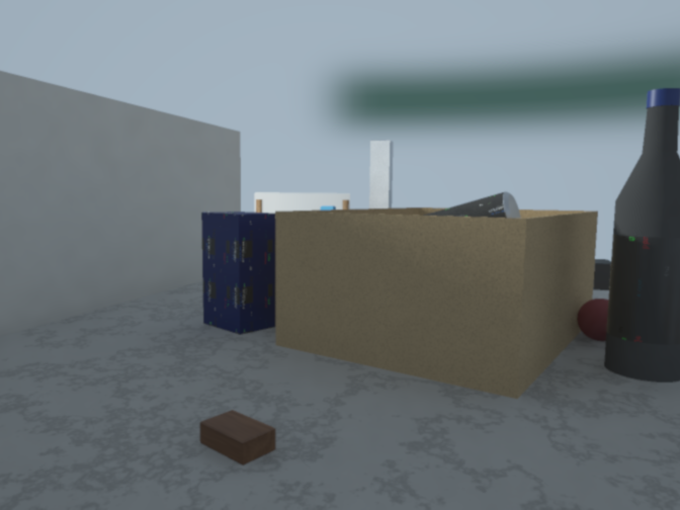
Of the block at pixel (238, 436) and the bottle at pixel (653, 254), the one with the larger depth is the bottle.
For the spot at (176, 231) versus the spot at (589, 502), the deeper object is the spot at (176, 231).
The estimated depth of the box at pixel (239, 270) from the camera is 0.706m.
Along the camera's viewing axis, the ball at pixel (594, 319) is 0.693m out.
